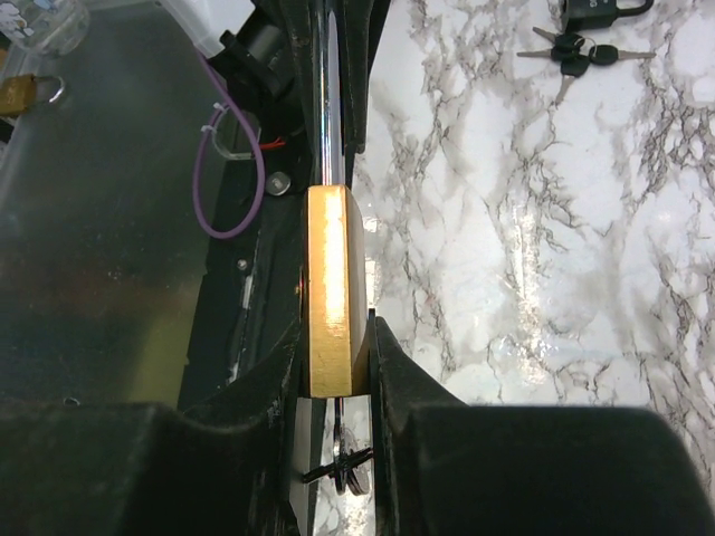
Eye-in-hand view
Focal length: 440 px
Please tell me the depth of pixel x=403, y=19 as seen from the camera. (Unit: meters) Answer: The camera is 0.546 m from pixel x=403, y=19.
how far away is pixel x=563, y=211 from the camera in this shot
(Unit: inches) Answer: Depth: 16.5 in.
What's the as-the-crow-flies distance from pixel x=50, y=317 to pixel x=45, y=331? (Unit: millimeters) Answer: Straight line: 17 mm.
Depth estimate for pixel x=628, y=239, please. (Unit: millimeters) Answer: It's about 397 mm away.
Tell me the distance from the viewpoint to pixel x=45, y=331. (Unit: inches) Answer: It's 20.7 in away.
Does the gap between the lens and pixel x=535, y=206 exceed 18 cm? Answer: yes
